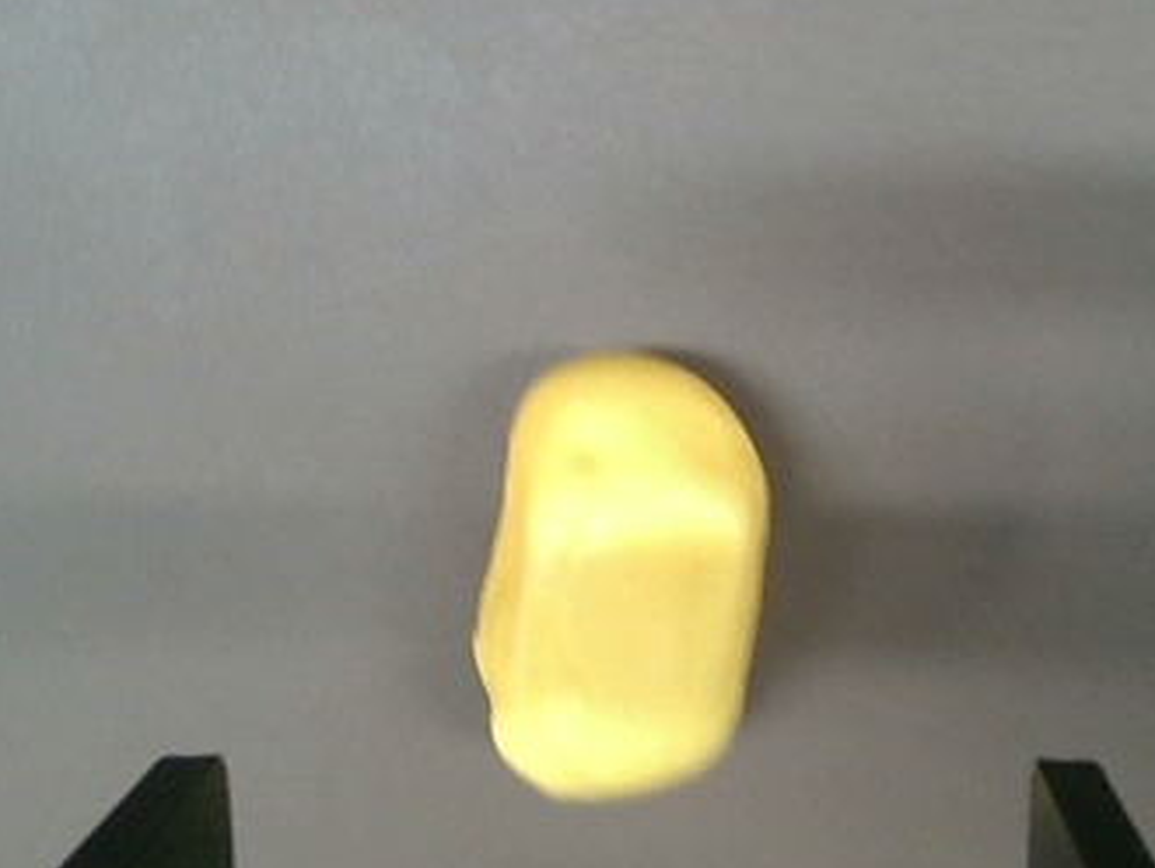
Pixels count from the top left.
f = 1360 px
The physical width of the potato near x=621, y=621 comes out to 2 inches.
The longest visible dimension of the potato near x=621, y=621 is 3 inches.
